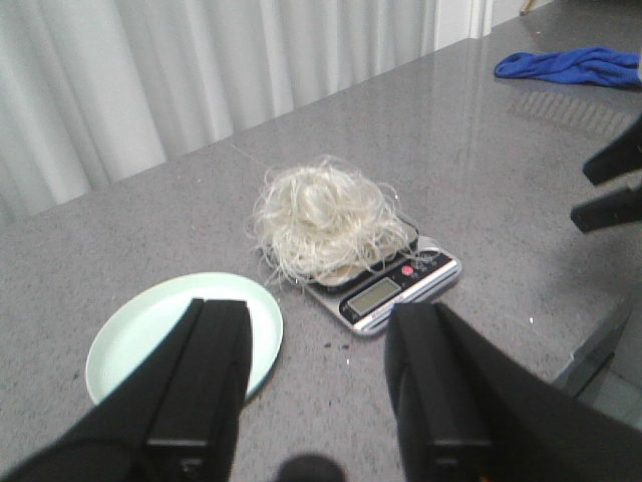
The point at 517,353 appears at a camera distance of 44.7 centimeters.
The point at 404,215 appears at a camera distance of 63.2 centimeters.
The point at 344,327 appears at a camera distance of 49.0 centimeters.
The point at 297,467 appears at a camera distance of 38.2 centimeters.
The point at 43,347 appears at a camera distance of 50.4 centimeters.
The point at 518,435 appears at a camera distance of 7.1 centimeters.
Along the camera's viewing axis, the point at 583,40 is 108.7 centimeters out.
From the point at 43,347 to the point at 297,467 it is 29.7 centimeters.
